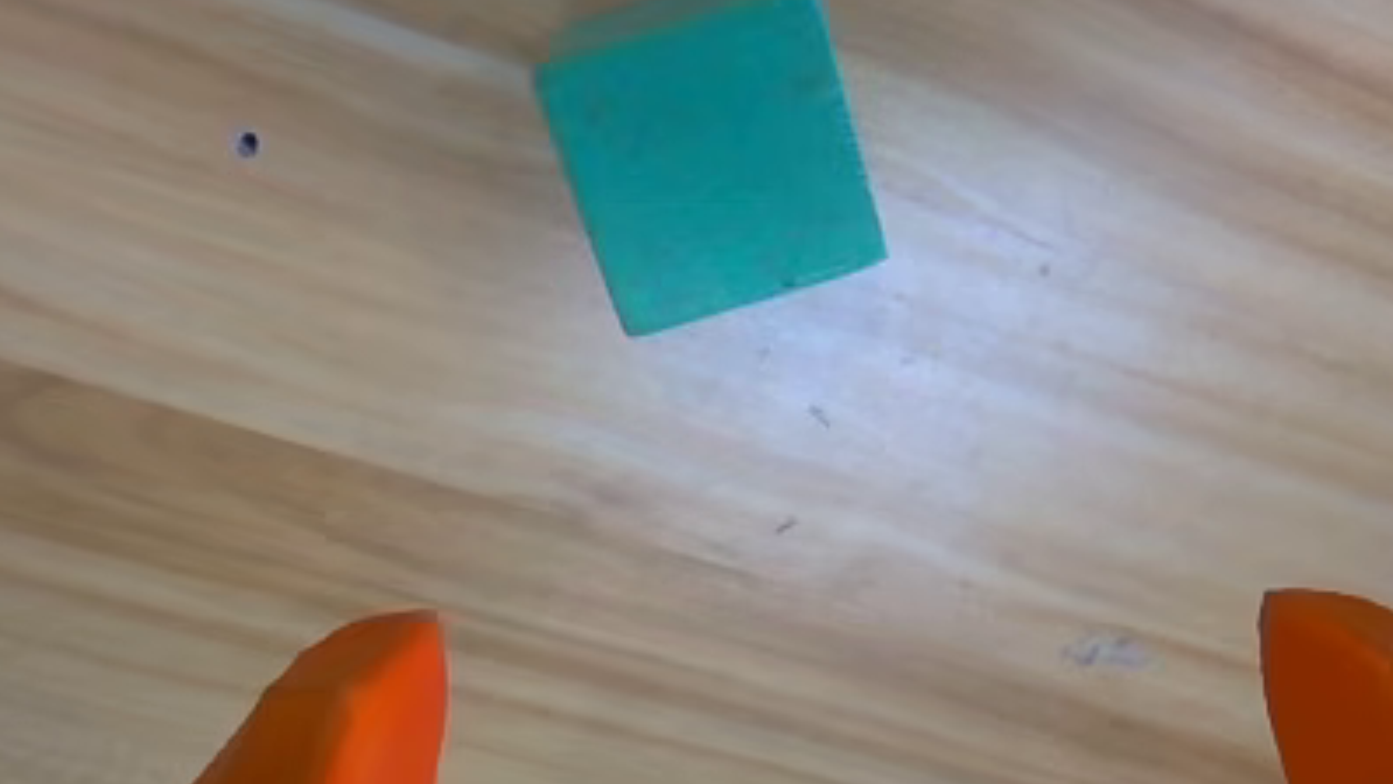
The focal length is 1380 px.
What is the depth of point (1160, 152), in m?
0.23
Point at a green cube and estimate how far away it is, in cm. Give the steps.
Location: (705, 141)
Edges: (575, 193), (848, 102)
Apparent size = √((848 - 575)² + (193 - 102)²) = 288 px
Actual size ≈ 3.9 cm
Depth = focal length × actual size / apparent size = 1380 × 3.9 / 288 = 18.7 cm
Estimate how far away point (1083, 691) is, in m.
0.29
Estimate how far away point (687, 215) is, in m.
0.19
